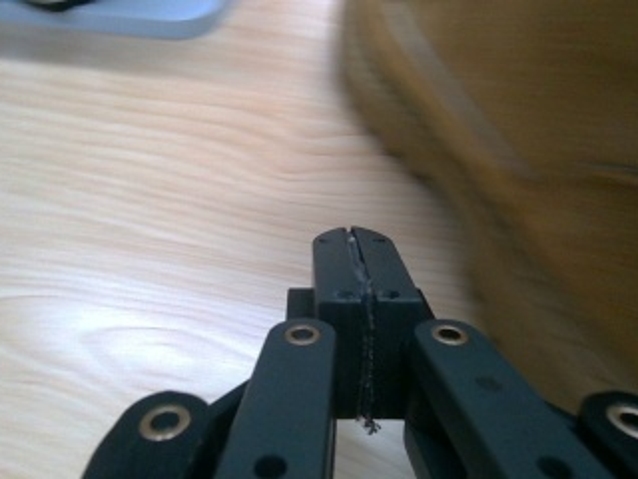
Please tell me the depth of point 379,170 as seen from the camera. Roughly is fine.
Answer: Close to 0.20 meters.
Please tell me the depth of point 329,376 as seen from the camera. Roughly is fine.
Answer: Close to 0.06 meters.
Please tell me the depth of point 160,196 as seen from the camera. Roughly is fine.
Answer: Close to 0.19 meters.
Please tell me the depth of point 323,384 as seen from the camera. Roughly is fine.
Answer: Close to 0.06 meters.
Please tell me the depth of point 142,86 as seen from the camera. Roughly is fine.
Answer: Close to 0.24 meters.
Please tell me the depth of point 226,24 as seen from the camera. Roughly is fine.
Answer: Close to 0.27 meters.
